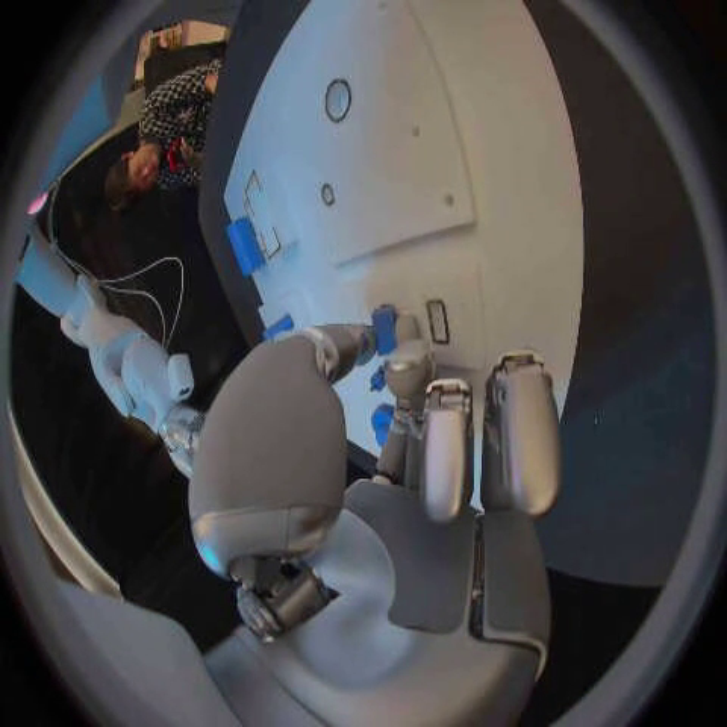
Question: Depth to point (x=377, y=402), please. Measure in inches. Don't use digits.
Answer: Nine inches.

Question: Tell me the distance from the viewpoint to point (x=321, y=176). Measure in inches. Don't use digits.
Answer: Five inches.

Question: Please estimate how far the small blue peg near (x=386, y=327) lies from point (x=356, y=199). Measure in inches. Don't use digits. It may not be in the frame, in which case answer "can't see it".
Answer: Three inches.

